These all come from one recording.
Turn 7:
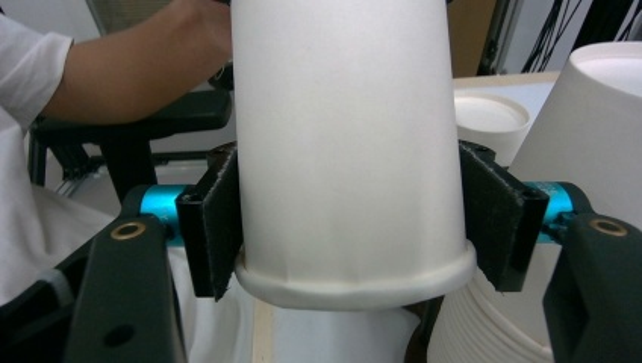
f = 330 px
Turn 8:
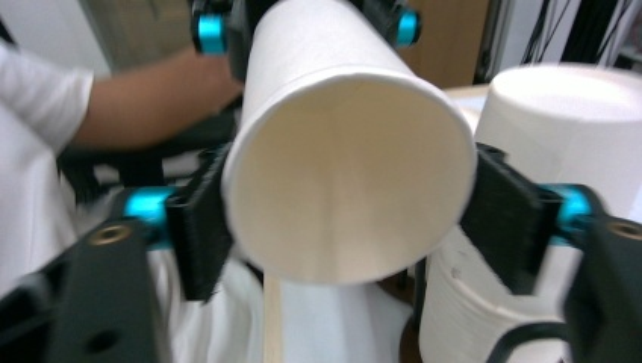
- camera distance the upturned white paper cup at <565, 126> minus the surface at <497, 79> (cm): -3
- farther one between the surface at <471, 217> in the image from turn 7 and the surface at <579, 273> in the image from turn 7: surface at <471, 217> in the image from turn 7
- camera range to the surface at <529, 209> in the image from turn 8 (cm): 8
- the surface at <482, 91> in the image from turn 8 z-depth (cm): 63
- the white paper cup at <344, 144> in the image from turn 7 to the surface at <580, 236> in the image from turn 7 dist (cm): 5
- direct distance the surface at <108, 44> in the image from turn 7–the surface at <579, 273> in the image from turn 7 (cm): 40
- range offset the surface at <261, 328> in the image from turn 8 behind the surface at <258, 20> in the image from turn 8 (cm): 13
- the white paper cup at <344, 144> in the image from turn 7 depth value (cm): 8
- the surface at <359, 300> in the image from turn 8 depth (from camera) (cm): 28
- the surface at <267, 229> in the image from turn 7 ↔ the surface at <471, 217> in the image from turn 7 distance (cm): 6
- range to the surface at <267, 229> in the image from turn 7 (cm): 8
